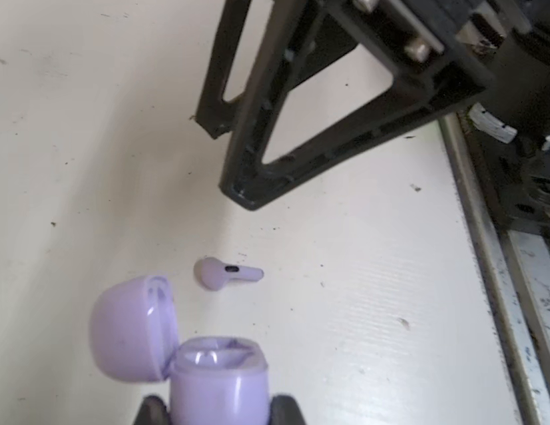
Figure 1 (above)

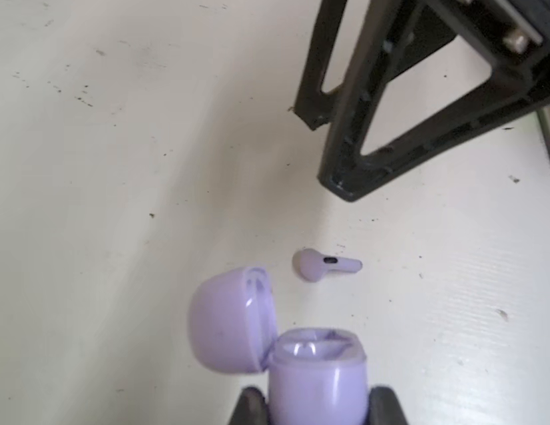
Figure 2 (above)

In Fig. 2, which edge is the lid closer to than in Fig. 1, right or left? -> right
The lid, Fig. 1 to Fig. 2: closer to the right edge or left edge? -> right edge
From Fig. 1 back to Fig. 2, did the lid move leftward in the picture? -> no
